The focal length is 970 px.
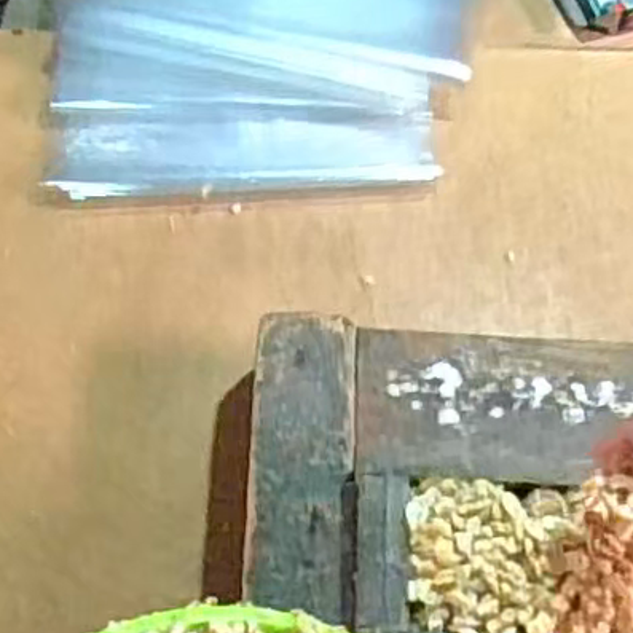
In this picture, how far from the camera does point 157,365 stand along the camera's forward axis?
0.562 metres

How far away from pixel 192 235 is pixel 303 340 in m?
0.130

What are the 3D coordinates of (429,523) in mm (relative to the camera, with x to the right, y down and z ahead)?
(50, 91, 440)

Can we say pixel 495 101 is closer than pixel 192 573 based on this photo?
No

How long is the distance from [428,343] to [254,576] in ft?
0.486

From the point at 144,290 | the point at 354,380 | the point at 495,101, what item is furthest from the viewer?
the point at 495,101

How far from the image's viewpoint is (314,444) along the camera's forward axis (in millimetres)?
482

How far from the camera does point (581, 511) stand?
0.446 m

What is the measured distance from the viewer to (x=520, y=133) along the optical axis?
63.4cm

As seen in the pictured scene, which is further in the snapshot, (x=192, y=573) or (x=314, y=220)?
(x=314, y=220)

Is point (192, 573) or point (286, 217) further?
point (286, 217)

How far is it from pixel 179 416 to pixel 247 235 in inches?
4.76

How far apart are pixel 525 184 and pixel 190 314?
0.227m

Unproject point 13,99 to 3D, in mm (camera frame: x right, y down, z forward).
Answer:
(-200, -143, 628)

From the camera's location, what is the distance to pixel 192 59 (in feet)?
2.025

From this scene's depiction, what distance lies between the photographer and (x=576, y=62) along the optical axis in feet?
2.173

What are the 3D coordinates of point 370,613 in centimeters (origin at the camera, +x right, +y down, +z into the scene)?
(2.3, 12.7, 43.1)

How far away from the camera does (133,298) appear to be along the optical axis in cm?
57.7

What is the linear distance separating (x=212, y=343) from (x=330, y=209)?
0.115 meters

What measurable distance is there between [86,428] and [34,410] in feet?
0.104

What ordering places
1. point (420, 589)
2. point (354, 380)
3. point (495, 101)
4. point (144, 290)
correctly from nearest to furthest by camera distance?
1. point (420, 589)
2. point (354, 380)
3. point (144, 290)
4. point (495, 101)

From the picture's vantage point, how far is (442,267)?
59.4cm

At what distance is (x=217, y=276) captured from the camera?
0.584 m
